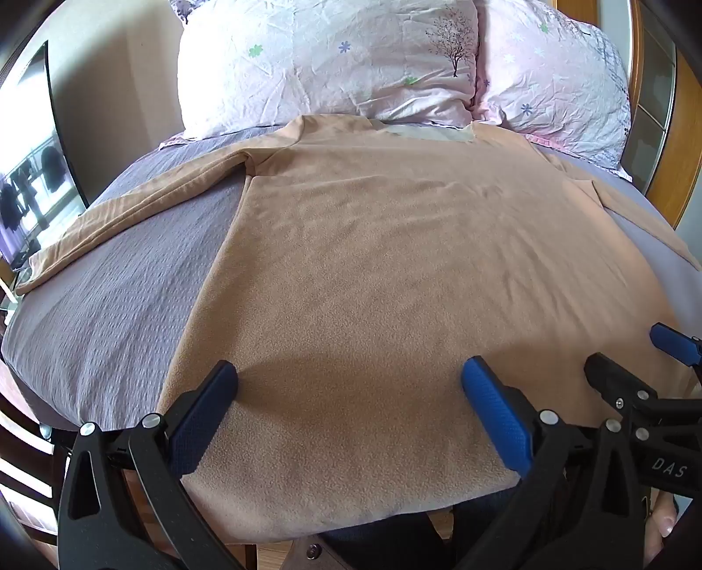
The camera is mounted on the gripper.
Order point (169, 116) and point (118, 248) by distance to the camera: which is closest?

Point (118, 248).

what is distance of the grey-purple bed sheet at (123, 280) to the camera

~0.158 m.

Give me the depth of point (541, 335).

~0.125 m.

Estimate the distance between the camera and point (348, 209).

~0.201 m.

Camera-to-point (461, 338) range?

~0.128 m.

